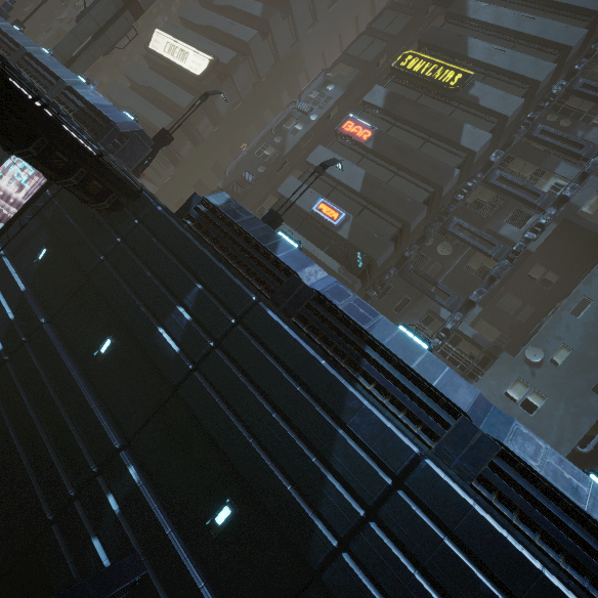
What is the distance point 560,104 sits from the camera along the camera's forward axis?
2307cm

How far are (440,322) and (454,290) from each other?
8.60 ft

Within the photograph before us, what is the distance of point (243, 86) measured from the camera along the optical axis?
1376 inches

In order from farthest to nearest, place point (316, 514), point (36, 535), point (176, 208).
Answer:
1. point (176, 208)
2. point (36, 535)
3. point (316, 514)

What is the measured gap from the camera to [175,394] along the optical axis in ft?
32.2

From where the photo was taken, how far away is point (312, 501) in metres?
7.74

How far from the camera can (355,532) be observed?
7.66m

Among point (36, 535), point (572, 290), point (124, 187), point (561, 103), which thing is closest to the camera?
point (36, 535)

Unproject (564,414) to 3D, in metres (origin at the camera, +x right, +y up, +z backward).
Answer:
(13.97, -6.07, -17.27)

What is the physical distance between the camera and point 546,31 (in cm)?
2159

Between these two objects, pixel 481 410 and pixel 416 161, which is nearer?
pixel 481 410

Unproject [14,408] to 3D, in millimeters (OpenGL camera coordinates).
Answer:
(-9726, -3738, -10992)

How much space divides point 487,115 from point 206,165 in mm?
28192

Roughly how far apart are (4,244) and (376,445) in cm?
1722

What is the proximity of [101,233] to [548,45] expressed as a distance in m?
28.6

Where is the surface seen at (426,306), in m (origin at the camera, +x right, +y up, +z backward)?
(8.09, -0.51, -20.91)

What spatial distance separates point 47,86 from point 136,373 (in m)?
18.0

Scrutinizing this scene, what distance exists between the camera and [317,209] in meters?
21.7

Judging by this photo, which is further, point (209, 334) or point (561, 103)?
point (561, 103)

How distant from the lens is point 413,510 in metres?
7.17

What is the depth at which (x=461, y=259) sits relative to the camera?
22.1 metres

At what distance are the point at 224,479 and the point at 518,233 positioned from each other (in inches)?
861

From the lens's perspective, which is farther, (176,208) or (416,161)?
(176,208)
